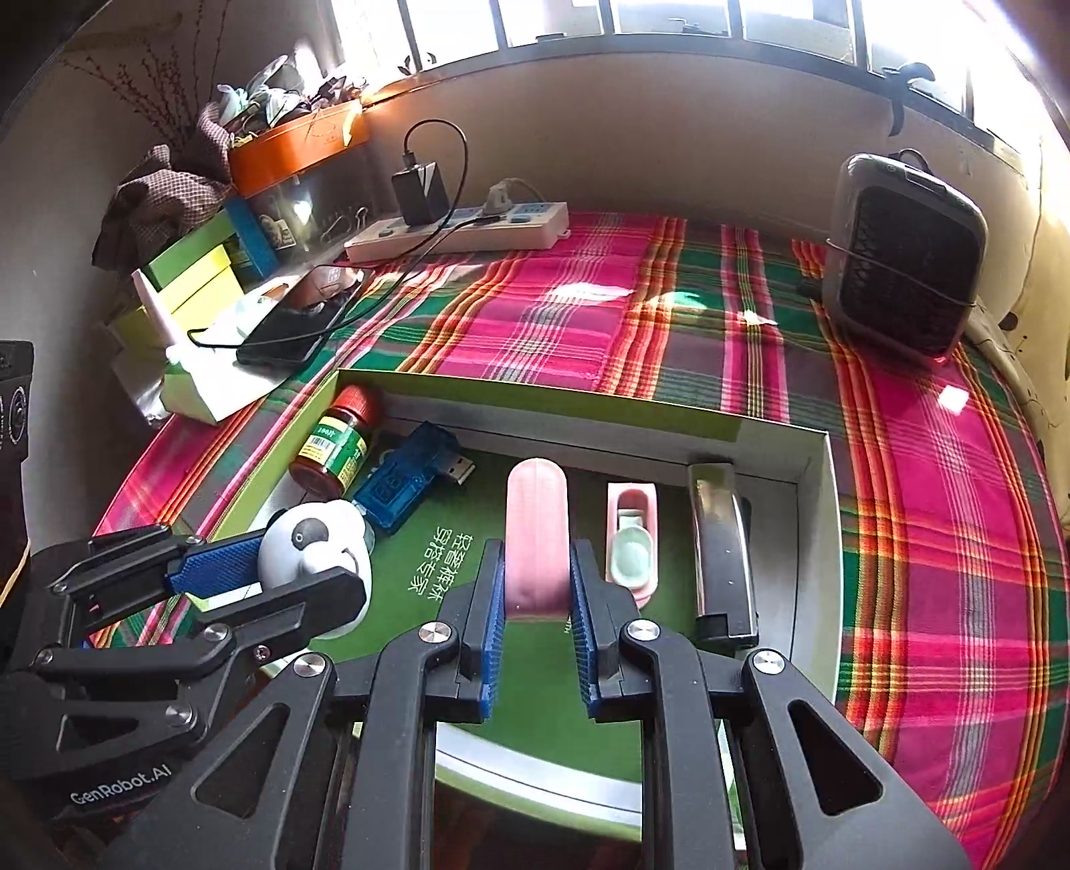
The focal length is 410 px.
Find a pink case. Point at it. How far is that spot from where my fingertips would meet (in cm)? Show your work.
Where the fingertips would meet: at (535, 562), depth ≈ 12.9 cm
Pink case: at (536, 496), depth ≈ 11.8 cm
Forward = object depth - fingertip depth = 11.8 - 12.9 = -1.1 cm
Right of the fingertips ≈ 0.0 cm
Down from the fingertips ≈ -2.3 cm
Total distance = sqrt(forward^2 + right^2 + down^2) = sqrt((-1.1)^2 + 0.0^2 + (-2.3)^2) = 2.5 cm
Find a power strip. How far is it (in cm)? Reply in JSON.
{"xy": [529, 225], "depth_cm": 33.2}
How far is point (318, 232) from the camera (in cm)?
48.3
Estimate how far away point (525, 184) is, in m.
0.39
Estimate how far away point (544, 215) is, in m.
0.34
